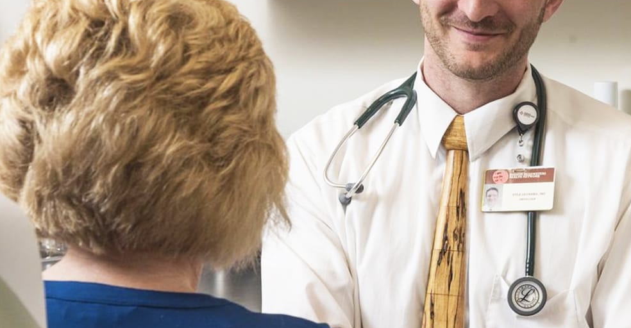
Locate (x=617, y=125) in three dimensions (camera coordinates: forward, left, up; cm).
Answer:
(179, -44, 6)

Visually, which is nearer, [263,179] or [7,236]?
[7,236]

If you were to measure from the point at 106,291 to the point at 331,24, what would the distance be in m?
2.41

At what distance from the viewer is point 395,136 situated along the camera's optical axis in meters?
1.86

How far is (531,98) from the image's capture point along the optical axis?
1.81m

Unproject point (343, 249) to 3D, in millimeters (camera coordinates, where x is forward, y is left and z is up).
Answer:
(1821, -41, -125)

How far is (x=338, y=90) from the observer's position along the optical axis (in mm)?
3330

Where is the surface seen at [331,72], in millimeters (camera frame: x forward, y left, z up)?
(3333, -42, 246)

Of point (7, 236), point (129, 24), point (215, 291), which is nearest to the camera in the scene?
point (7, 236)

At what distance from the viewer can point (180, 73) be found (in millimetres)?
940

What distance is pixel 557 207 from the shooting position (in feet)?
5.76

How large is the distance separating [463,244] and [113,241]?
0.88m

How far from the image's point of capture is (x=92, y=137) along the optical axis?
0.92 m

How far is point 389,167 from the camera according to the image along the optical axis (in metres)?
1.84

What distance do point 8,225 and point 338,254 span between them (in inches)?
53.3

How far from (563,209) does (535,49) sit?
4.34 ft

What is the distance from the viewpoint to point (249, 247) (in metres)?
1.04

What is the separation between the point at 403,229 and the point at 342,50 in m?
1.56

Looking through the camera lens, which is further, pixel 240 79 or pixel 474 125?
pixel 474 125

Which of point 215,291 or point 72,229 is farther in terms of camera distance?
point 215,291

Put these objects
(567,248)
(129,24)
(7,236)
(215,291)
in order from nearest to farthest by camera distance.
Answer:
(7,236), (129,24), (567,248), (215,291)

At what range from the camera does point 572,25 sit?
9.70ft

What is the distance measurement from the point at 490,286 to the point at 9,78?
3.10 ft
